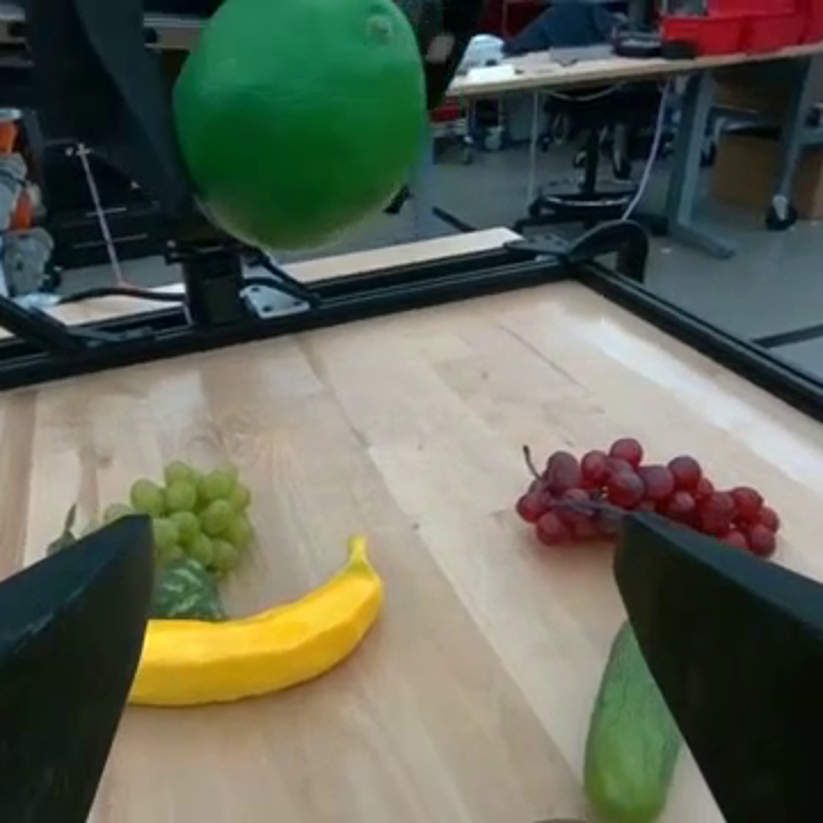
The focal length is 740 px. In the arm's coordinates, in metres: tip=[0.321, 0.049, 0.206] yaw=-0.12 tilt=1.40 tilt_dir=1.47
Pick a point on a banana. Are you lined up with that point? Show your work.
Banana: pixel (229, 661)
Spot straight below the gripper: below the image
Offset right in the image ≈ -0.071 m
Offset up in the image ≈ 0.151 m
Image right, in the arm's axes = (cos(yaw), sin(yaw)) = (cos(-0.12), sin(-0.12)) = (0.993, -0.120)
Image up, in the arm's axes = (-sin(yaw), cos(yaw)) = (0.120, 0.993)
Move = offset right × image right + offset up × image up = -0.071 × (0.993, -0.120) + 0.151 × (0.120, 0.993) = (-0.052, 0.158) m
New position = tip + move = (0.321, 0.049) + (-0.052, 0.158) = (0.269, 0.207) m
Length of the move = √((-0.052)² + 0.158²) = 0.166 m
Lined up (within 0.02 m)? 0.166 ≥ 0.02, so no
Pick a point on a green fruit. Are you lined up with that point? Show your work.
Green fruit: pixel (300, 83)
Spot straight below the gripper: below the image
Offset right in the image ≈ -0.007 m
Offset up in the image ≈ 0.104 m
Image right, in the arm's axes = (cos(yaw), sin(yaw)) = (cos(-0.12), sin(-0.12)) = (0.993, -0.120)
Image up, in the arm's axes = (-sin(yaw), cos(yaw)) = (0.120, 0.993)
Move = offset right × image right + offset up × image up = -0.007 × (0.993, -0.120) + 0.104 × (0.120, 0.993) = (0.006, 0.104) m
New position = tip + move = (0.321, 0.049) + (0.006, 0.104) = (0.327, 0.153) m
Length of the move = √(0.006² + 0.104²) = 0.104 m
Lined up (within 0.02 m)? 0.104 ≥ 0.02, so no
